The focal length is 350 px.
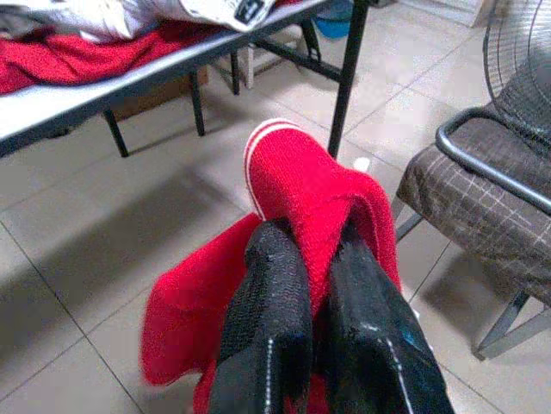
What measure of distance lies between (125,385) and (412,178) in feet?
2.610

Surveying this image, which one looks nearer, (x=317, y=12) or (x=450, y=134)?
(x=317, y=12)

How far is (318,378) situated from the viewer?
0.228 ft

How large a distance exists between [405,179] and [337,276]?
0.733 m

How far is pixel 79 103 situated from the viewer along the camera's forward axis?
30.4 centimetres

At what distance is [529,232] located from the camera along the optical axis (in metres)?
0.613

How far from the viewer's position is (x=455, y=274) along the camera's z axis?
0.984 metres

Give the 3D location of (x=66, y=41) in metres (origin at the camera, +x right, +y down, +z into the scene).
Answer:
(-0.188, -0.149, 0.309)

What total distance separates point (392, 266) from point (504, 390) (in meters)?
0.977

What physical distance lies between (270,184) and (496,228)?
0.689 meters

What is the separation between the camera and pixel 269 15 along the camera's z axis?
433 mm

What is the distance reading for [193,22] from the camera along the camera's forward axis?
1.223 ft

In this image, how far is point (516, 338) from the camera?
74.2 cm

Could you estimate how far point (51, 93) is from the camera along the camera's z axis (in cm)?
30.7

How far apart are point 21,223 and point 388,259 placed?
4.031ft

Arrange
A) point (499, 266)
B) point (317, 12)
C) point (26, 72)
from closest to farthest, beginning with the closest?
point (26, 72)
point (317, 12)
point (499, 266)

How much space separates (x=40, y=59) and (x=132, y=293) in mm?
734

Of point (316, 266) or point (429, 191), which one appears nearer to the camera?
point (316, 266)

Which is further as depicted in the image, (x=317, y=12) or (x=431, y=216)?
(x=431, y=216)

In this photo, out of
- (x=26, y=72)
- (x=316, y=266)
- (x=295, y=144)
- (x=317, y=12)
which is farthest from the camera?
(x=317, y=12)

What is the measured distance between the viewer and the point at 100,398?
787 millimetres

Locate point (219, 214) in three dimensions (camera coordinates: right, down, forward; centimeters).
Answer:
(-18.2, 2.0, 109.5)

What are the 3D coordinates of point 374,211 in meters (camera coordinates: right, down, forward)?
(0.023, 0.001, 0.084)
